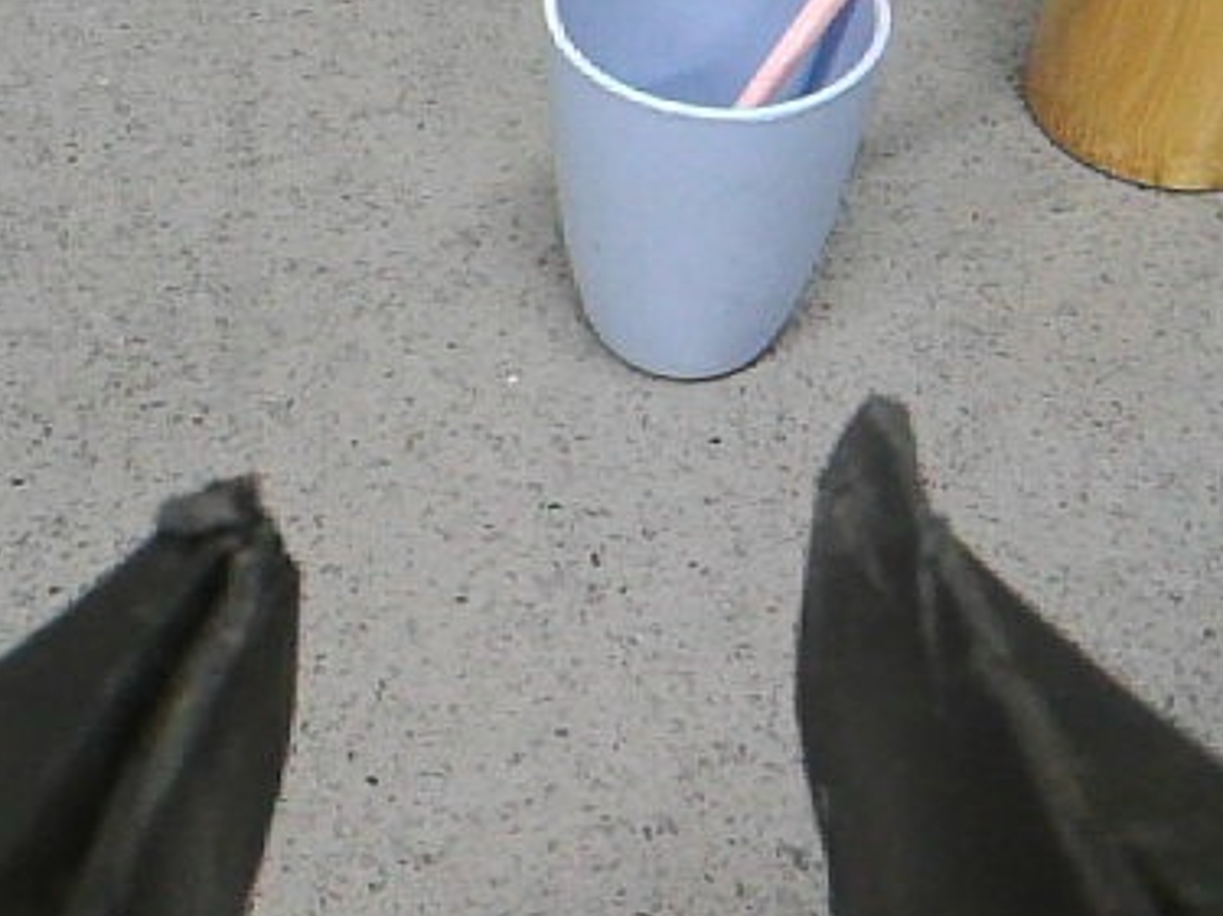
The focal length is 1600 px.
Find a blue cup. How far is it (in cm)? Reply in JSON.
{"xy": [699, 203], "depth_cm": 35.7}
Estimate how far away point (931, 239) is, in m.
0.46
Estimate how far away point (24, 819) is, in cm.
7.3
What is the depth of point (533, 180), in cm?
47.4
